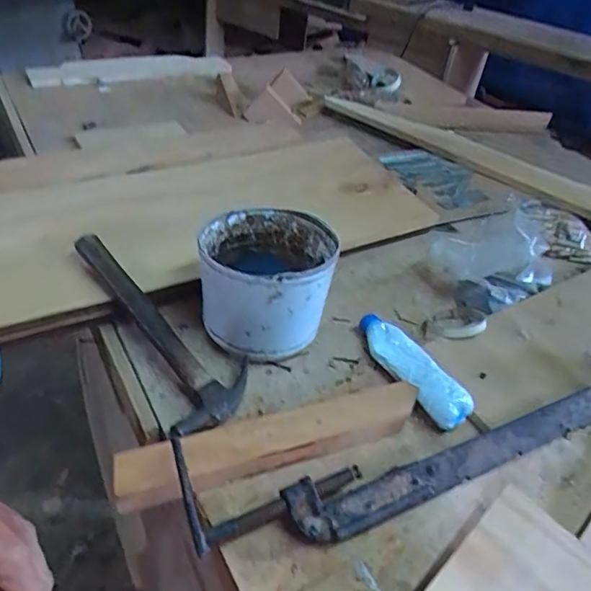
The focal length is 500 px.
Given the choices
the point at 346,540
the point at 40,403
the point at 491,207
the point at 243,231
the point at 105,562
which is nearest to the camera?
the point at 346,540

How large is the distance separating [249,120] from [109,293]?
721 millimetres

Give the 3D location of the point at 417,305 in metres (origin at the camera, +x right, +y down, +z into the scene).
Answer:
(0.198, 0.016, 0.819)

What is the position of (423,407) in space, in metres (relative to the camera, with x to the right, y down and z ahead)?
(0.158, 0.139, 0.624)

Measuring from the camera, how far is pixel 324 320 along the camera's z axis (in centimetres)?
76.1

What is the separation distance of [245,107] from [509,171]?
643 mm

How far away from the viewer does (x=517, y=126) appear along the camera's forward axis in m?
1.327

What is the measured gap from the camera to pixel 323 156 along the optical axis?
109.3 centimetres

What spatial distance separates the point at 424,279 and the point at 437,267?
34mm

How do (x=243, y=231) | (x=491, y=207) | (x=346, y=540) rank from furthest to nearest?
(x=491, y=207) → (x=243, y=231) → (x=346, y=540)

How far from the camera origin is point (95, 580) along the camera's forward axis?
1.205 meters

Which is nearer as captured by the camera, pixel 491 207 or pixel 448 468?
pixel 448 468

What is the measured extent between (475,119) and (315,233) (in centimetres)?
88.8

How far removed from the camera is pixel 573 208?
3.313 ft

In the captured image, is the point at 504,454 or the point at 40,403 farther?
the point at 40,403

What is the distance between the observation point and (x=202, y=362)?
65.2 cm

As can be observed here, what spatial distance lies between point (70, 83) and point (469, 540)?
4.460 feet

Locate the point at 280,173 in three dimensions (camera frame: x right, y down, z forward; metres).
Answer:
(-0.032, -0.263, 1.085)

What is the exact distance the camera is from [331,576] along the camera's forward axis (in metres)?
0.488

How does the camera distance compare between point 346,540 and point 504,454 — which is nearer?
point 346,540

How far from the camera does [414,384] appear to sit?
0.630 m

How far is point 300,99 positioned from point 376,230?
0.609 metres

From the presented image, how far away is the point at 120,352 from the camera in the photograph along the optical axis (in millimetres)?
662
